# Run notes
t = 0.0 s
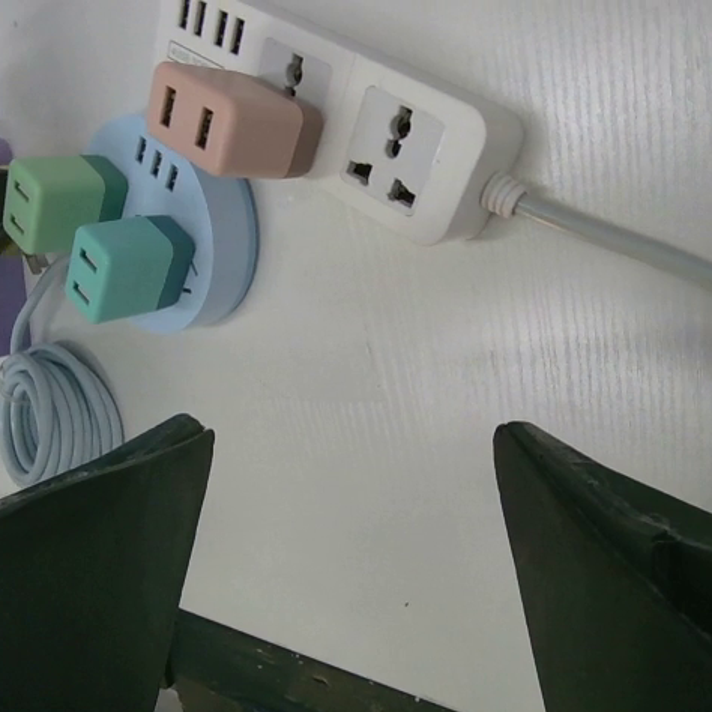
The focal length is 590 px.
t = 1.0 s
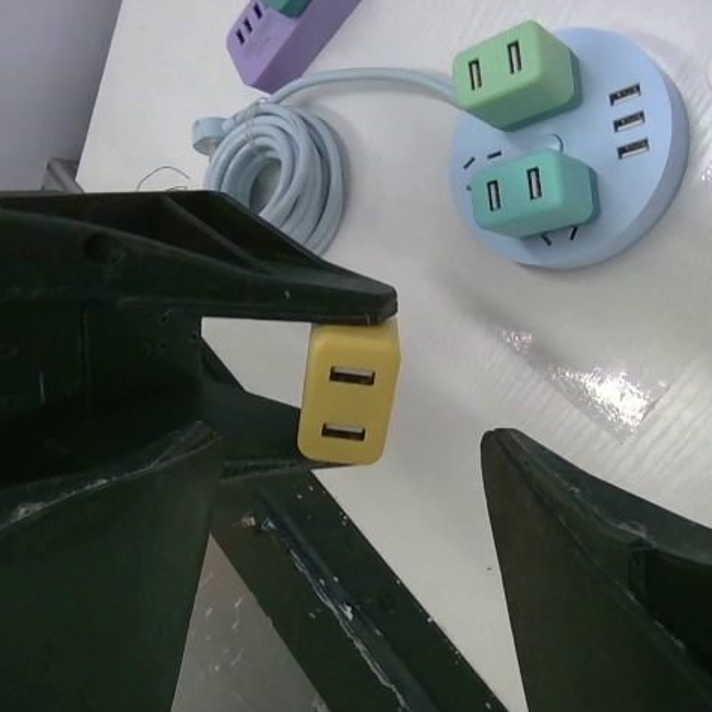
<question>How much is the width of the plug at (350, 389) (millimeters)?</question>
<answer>25 mm</answer>
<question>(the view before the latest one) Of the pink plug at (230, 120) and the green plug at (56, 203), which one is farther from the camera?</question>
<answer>the green plug</answer>
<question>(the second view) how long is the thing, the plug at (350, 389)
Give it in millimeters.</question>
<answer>41 mm</answer>
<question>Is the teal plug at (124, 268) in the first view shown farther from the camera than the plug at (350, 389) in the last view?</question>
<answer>yes</answer>
